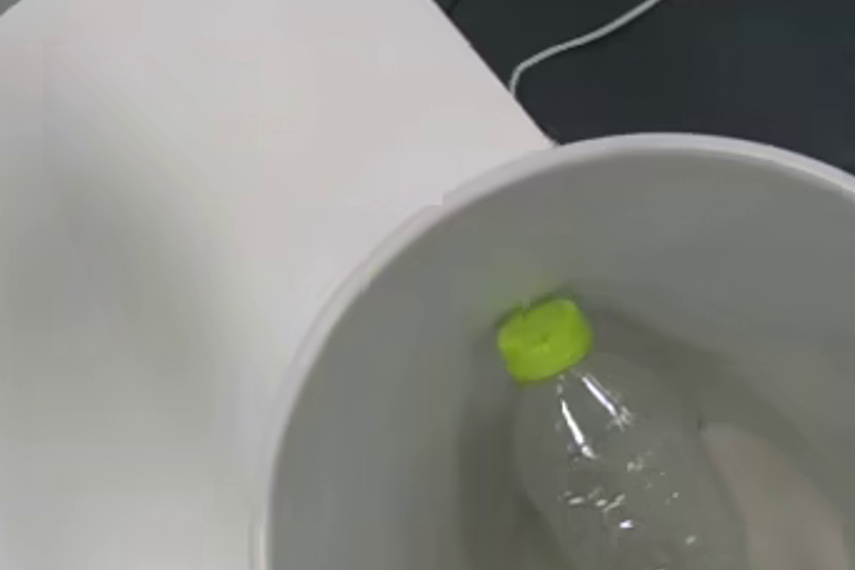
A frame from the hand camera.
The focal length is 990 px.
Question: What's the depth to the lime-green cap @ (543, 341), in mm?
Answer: 332 mm.

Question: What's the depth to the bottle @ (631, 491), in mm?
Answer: 343 mm.

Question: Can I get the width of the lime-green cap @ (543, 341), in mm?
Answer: 30 mm.

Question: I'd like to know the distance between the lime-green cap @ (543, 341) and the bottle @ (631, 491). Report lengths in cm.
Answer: 6.1 cm.

